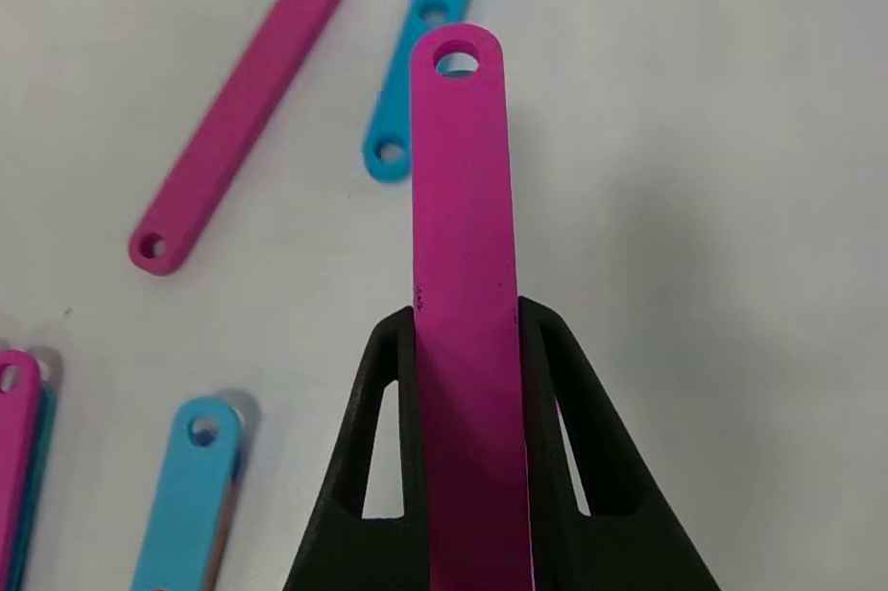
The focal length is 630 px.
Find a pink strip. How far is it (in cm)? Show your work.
Position in the image: (463, 190)
Edges: (414, 329), (519, 324)
Span in the image = √((519 − 414)² + (329 − 324)²) = 105 px
Actual span ≈ 2.1 cm
Depth = focal length × actual span ÷ span in the image = 630 × 2.1 ÷ 105 = 12.6 cm
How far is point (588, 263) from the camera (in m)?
0.19
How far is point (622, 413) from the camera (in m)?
0.18
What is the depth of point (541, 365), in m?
0.11
